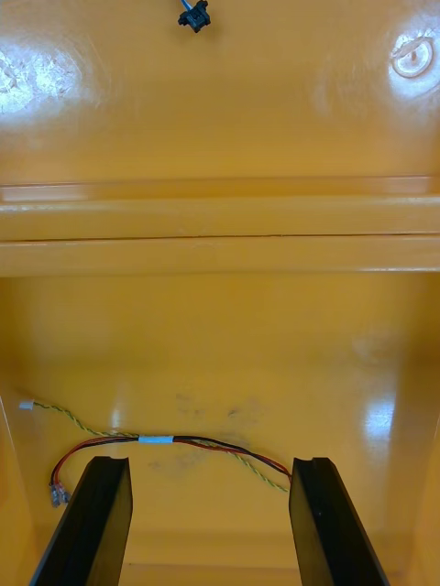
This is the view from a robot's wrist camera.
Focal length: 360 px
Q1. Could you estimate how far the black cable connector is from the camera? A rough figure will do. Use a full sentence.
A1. The distance from the camera to the black cable connector is 161 millimeters.

